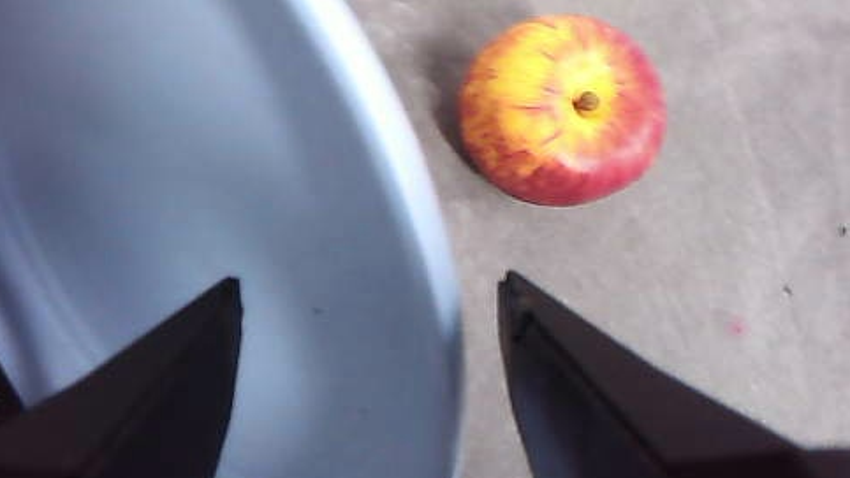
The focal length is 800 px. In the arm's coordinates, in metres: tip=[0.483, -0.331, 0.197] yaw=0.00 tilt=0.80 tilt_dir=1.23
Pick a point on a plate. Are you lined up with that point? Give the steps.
Plate: pixel (132, 104)
Going straight down, the gripper lands at: (308, 364)
Offset right in the picture: about -0.039 m
Offset up in the picture: about 0.056 m
Picture right, in the arm's axes = (cos(yaw), sin(yaw)) = (cos(0.00), sin(0.00)) = (1.000, 0.000)
Picture up, in the arm's axes = (-sin(yaw), cos(yaw)) = (0.000, 1.000)
Move = offset right * picture right + offset up * picture up = -0.039 * (1.000, 0.000) + 0.056 * (0.000, 1.000) = (-0.039, 0.056) m
New position = tip + move = (0.483, -0.331) + (-0.039, 0.056) = (0.444, -0.275) m
Length of the move = sqrt((-0.039)^2 + 0.056^2) = 0.068 m
Lined up (within 0.02 m)? 0.068 >= 0.02, so no
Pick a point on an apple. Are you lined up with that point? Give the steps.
Apple: pixel (562, 111)
Going straight down, the gripper lands at: (308, 364)
Offset right in the picture: about 0.108 m
Offset up in the picture: about 0.098 m
Picture right, in the arm's axes = (cos(yaw), sin(yaw)) = (cos(0.00), sin(0.00)) = (1.000, 0.000)
Picture up, in the arm's axes = (-sin(yaw), cos(yaw)) = (0.000, 1.000)
Move = offset right * picture right + offset up * picture up = 0.108 * (1.000, 0.000) + 0.098 * (0.000, 1.000) = (0.108, 0.098) m
New position = tip + move = (0.483, -0.331) + (0.108, 0.098) = (0.591, -0.233) m
Length of the move = sqrt(0.108^2 + 0.098^2) = 0.146 m
Lined up (within 0.02 m)? 0.146 >= 0.02, so no
